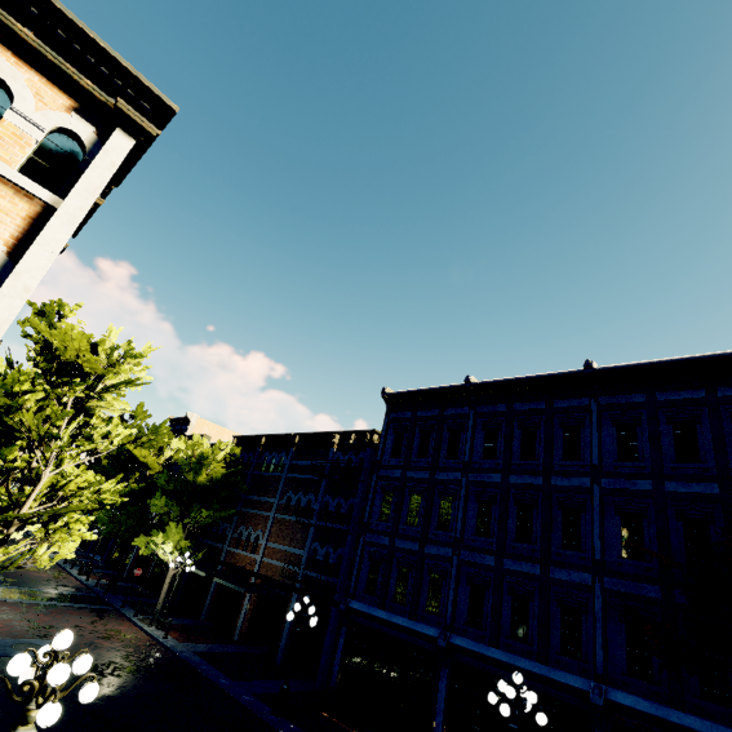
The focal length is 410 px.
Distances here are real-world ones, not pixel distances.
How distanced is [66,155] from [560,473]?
16048 millimetres

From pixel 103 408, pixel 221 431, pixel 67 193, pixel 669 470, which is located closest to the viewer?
pixel 67 193

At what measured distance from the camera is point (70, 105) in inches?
256

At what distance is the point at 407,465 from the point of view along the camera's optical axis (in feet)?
64.0

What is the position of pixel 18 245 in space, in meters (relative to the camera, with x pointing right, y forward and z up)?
(-4.84, 5.80, 1.67)

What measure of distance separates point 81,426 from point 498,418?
16301 millimetres

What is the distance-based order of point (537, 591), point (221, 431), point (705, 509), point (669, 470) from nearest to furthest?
point (705, 509), point (669, 470), point (537, 591), point (221, 431)

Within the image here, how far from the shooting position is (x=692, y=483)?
1226 cm

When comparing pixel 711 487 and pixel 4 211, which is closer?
pixel 4 211

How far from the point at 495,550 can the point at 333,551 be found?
9504mm

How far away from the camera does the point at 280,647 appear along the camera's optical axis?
20.9 metres

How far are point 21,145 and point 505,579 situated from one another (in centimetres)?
1699

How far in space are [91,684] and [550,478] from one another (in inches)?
547

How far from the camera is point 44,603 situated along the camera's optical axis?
22.0m

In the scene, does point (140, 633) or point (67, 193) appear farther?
point (140, 633)

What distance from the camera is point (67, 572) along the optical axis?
103 feet

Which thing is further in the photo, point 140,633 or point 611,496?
point 140,633

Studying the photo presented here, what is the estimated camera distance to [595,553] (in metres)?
13.1

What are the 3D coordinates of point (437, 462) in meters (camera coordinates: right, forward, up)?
(3.19, 18.53, -4.34)

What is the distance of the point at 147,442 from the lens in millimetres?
14551

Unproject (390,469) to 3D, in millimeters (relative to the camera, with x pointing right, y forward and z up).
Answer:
(1209, 20138, -5020)

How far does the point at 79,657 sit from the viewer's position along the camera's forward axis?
5986 millimetres

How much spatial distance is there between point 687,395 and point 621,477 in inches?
133
